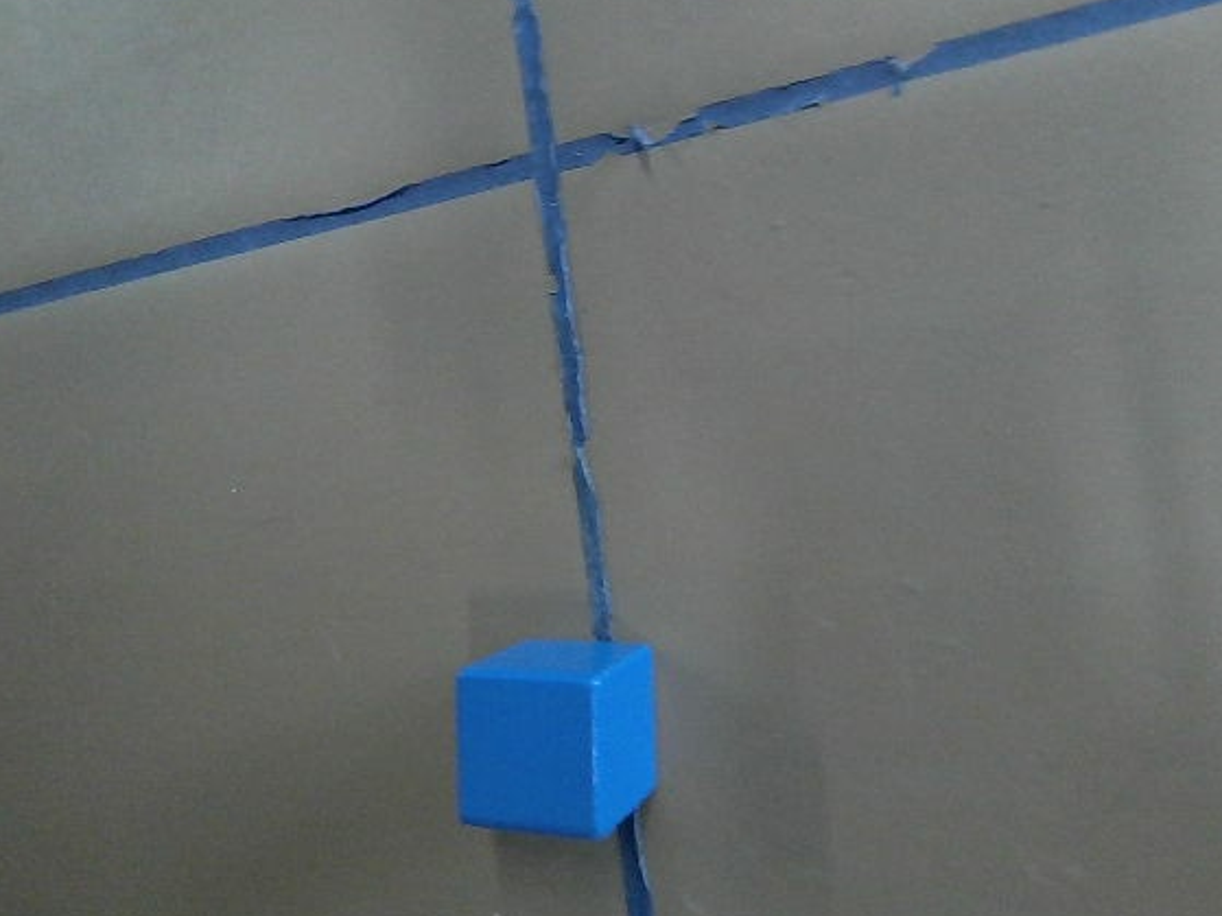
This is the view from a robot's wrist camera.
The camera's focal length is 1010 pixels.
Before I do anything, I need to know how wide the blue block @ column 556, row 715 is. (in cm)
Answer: The blue block @ column 556, row 715: about 6.6 cm.
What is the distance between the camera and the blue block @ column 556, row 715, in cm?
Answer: 30.8 cm or so.
